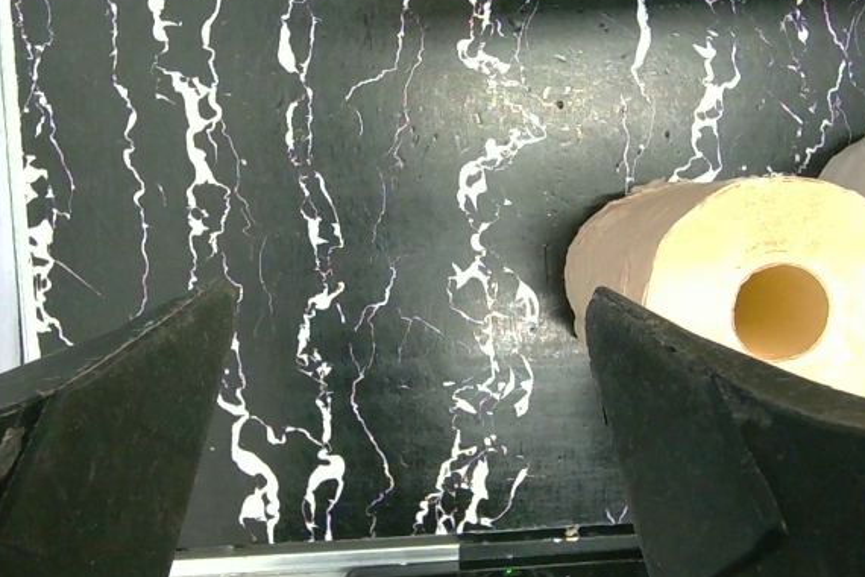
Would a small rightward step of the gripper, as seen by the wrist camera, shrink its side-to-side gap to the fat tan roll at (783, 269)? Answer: Yes
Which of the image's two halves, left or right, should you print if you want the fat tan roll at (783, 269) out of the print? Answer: Left
